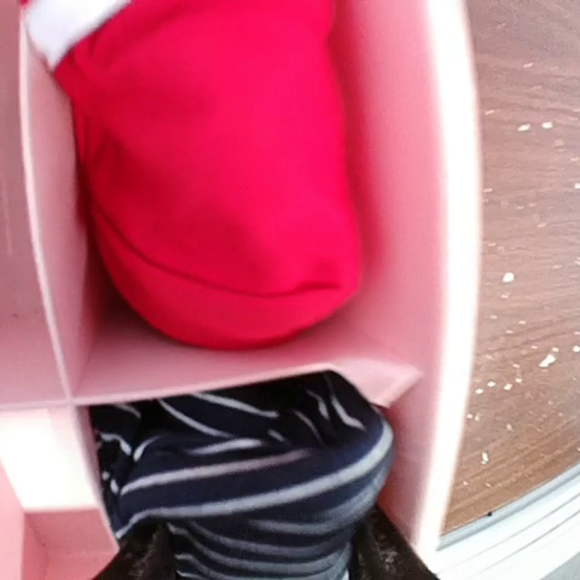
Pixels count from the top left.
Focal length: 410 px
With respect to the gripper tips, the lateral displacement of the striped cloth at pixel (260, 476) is 2 millimeters left.
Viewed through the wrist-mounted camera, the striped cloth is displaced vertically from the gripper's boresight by 28 millimeters up.
